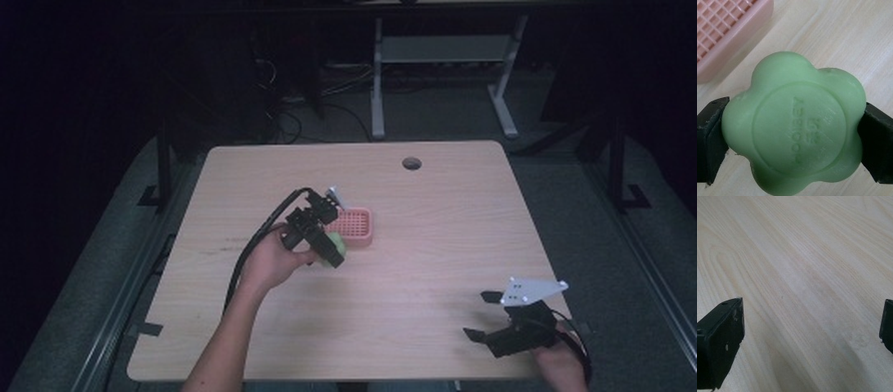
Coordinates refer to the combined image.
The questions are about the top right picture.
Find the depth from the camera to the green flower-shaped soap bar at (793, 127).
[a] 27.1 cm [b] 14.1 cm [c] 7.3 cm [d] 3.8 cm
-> [c]
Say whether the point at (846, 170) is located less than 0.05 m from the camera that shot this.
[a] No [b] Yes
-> [a]
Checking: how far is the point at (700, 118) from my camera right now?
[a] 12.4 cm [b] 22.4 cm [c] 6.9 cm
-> [c]
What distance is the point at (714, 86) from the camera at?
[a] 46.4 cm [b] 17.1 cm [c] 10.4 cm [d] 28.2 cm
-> [b]
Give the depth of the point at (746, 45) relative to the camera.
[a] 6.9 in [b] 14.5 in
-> [a]
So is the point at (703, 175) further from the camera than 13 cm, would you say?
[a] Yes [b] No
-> [b]
